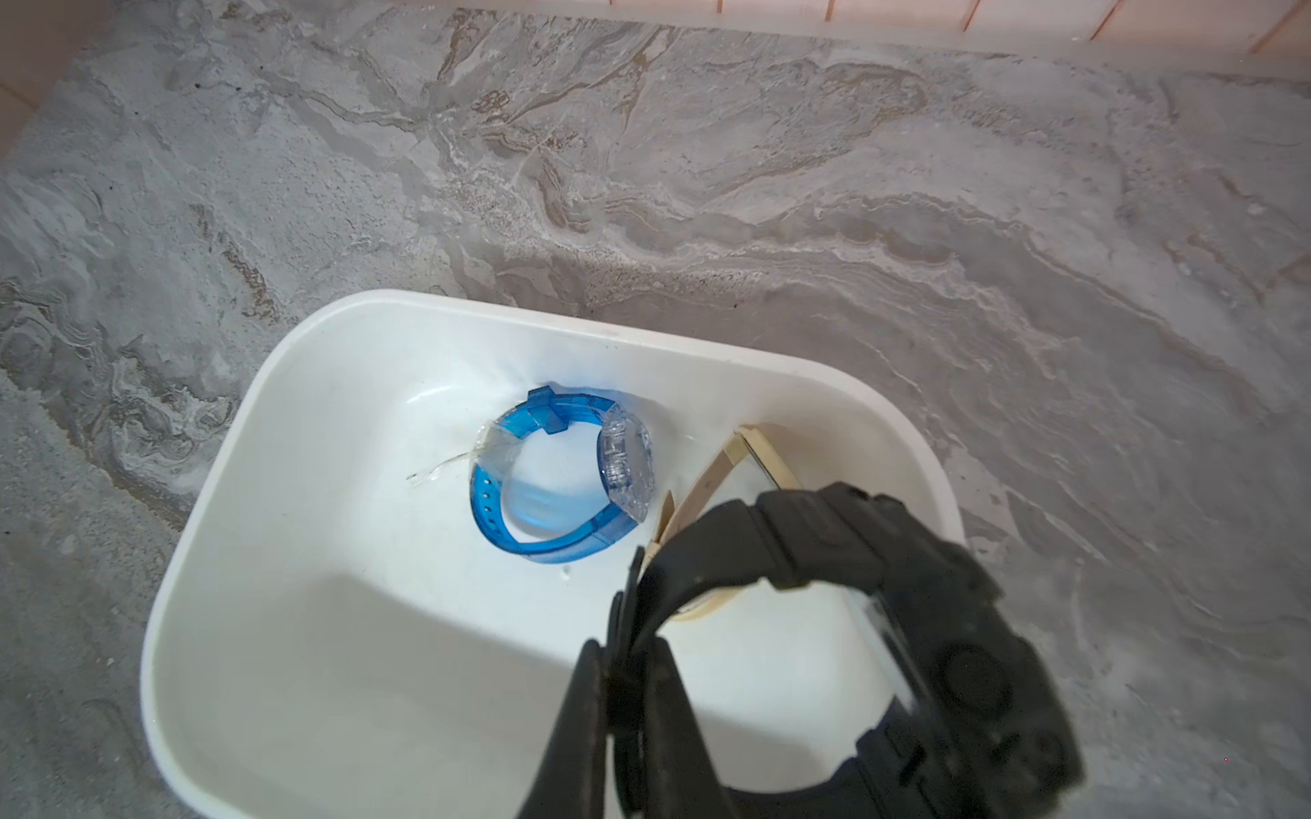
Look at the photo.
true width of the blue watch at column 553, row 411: 8.0 cm
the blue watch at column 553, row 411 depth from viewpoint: 20.1 cm
